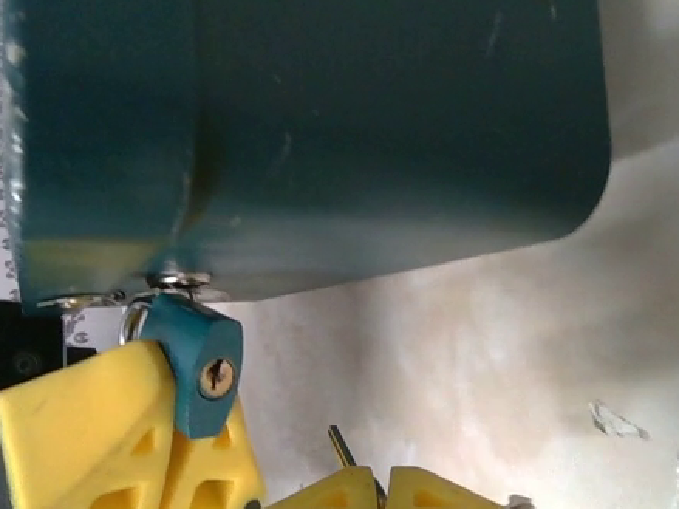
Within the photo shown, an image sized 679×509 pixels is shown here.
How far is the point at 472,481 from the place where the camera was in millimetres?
151

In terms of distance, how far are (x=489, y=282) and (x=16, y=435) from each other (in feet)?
0.336

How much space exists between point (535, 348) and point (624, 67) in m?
0.058

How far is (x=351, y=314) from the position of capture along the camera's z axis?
0.199 metres

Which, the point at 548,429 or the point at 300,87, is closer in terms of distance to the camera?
the point at 300,87

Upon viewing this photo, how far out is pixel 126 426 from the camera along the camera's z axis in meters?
0.118

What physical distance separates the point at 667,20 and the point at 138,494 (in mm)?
128

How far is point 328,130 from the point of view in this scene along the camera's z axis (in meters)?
0.075

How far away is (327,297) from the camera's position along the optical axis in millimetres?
212

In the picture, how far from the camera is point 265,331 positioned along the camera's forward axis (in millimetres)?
274

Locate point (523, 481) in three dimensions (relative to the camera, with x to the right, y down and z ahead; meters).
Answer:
(0.042, 0.051, 0.134)

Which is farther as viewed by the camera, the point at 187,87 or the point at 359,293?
the point at 359,293

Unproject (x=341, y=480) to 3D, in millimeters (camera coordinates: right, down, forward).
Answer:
(0, 32, 85)

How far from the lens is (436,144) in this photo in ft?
0.267

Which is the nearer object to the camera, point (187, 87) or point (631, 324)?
point (187, 87)

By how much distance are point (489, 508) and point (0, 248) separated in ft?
2.424

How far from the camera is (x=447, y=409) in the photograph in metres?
0.157

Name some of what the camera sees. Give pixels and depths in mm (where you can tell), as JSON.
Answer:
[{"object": "slim metal key", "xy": [339, 441]}, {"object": "keyhole", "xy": [212, 376], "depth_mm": 123}]
